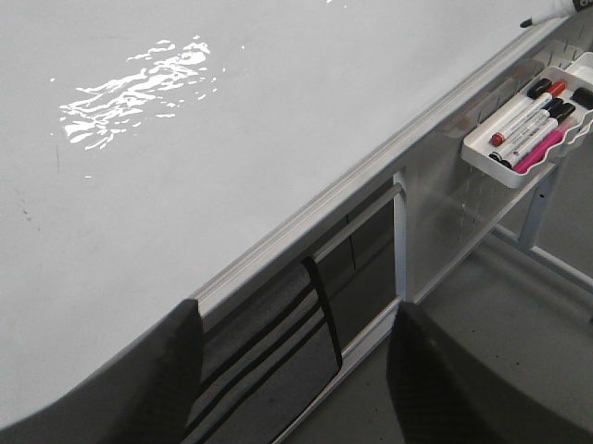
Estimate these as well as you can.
**How far left/right must the TCP travel to sit in line with the whiteboard seen at 277,139, in millimeters? Leave out the unit. Use signs: + is right.**
-11

**Would the gripper still be short of the whiteboard seen at 277,139 after advancing 100mm in the direction it points? Answer yes or no.**
yes

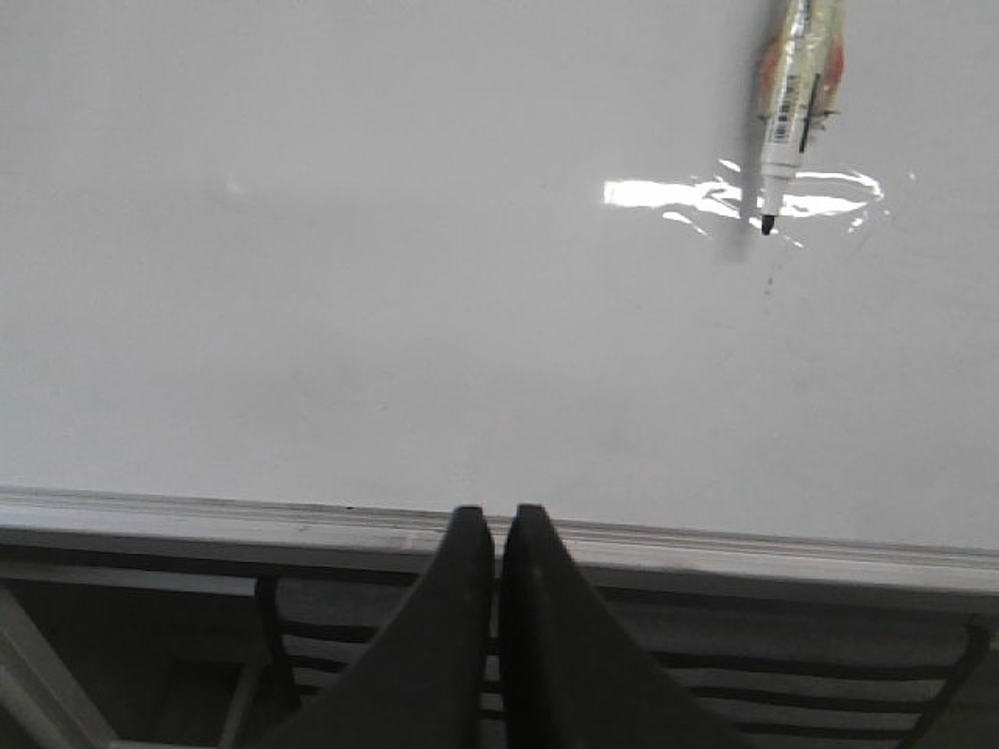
**How far left/right must the TCP travel to sit in line with the marker seen at 793,100, in millimeters? Leave out the unit. Positive means right.**
+106

**Would the gripper still be short of the marker seen at 793,100 after advancing 390mm in the direction it points? Answer yes or no.**
no

